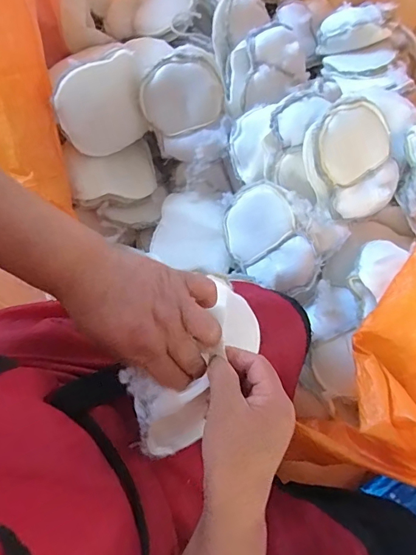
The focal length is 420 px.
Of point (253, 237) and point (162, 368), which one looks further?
point (253, 237)

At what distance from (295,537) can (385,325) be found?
28.0cm

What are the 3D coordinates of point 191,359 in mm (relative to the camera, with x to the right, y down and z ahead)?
(-14, 68, 348)

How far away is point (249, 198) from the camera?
2.175 feet

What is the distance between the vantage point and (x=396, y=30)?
808mm

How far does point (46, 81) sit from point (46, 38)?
0.197 m

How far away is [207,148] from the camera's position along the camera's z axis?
2.251 ft

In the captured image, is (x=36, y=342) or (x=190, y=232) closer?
(x=36, y=342)

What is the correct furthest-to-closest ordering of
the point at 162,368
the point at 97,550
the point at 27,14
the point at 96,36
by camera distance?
the point at 96,36, the point at 27,14, the point at 162,368, the point at 97,550

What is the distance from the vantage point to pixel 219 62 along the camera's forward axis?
29.72 inches

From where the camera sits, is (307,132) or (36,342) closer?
(36,342)

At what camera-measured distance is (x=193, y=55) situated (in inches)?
24.93

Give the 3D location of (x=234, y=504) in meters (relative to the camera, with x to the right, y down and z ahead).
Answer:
(0.018, 0.154, 0.285)

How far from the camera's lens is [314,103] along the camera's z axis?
2.036 ft

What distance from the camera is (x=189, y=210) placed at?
29.08 inches

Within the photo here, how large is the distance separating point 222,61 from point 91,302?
60.0cm

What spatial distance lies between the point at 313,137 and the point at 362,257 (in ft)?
0.617

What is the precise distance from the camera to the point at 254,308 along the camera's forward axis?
542 mm

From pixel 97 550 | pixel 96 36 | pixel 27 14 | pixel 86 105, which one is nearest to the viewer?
pixel 97 550

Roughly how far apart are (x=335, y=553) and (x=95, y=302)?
32.3 cm

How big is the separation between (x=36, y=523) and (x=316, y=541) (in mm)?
289

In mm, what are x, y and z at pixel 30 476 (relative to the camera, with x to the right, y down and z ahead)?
(-100, 112, 237)

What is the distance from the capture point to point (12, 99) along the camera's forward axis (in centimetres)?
59.6
